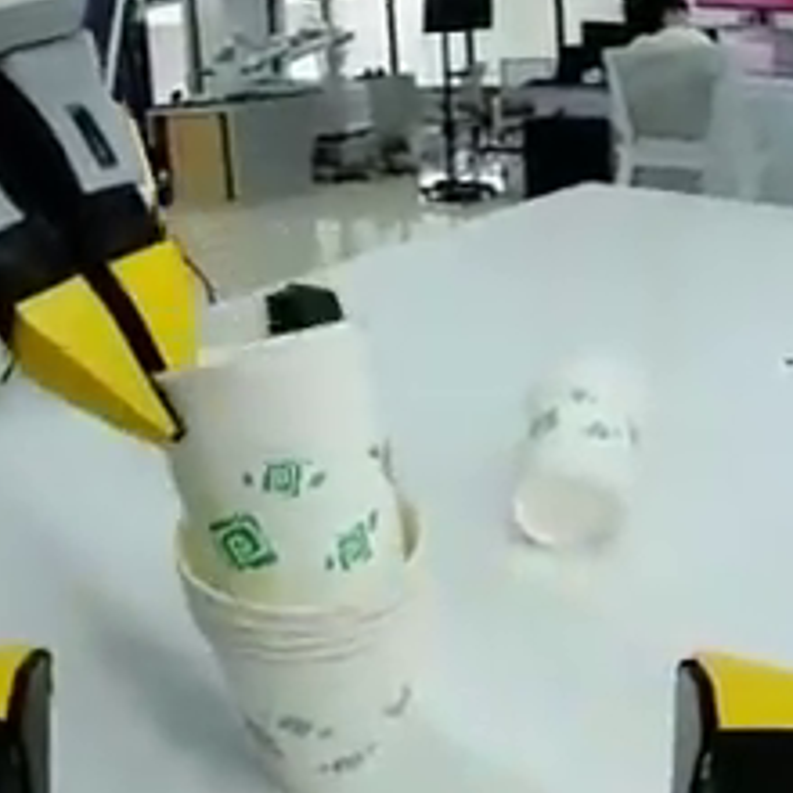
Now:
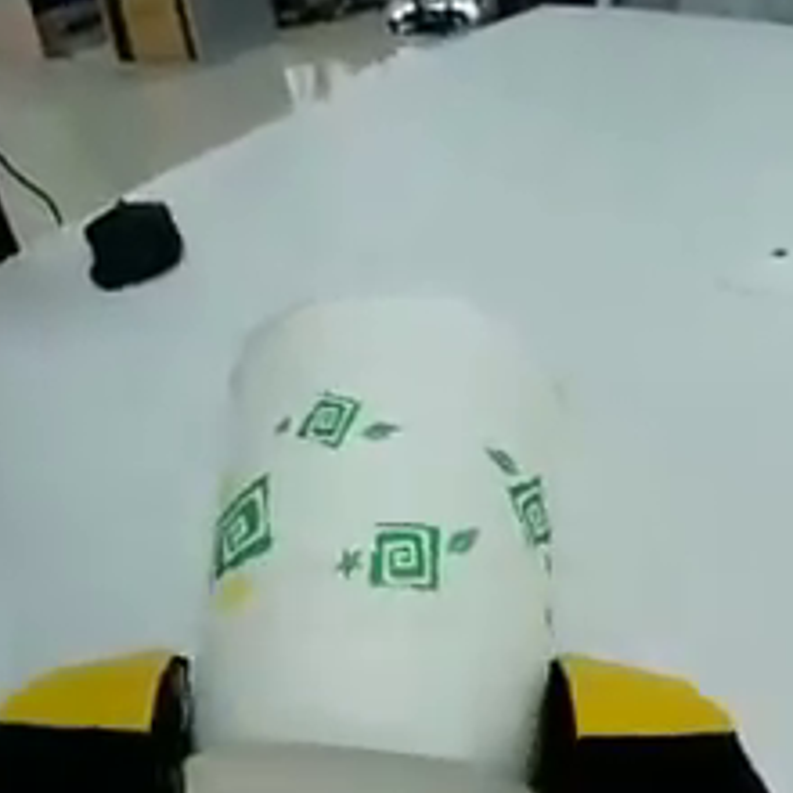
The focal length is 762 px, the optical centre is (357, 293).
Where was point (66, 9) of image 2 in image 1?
hidden
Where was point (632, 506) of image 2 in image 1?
[674, 461]
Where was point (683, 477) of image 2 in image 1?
[702, 450]
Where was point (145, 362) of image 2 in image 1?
hidden
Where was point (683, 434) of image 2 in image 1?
[700, 432]
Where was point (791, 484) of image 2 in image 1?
[766, 455]
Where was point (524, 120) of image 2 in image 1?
[581, 265]
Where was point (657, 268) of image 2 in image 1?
[681, 355]
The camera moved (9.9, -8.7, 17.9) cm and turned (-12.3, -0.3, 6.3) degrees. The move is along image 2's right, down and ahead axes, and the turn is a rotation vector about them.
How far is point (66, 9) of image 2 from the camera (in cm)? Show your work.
Same point in image 1: hidden, so can't triangulate
Estimated depth ≈ 547.7 cm
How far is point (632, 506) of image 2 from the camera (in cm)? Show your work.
Same point in image 1: (674, 461)
Lens distortion: too large to triangulate
Estimated depth ≈ 24.7 cm
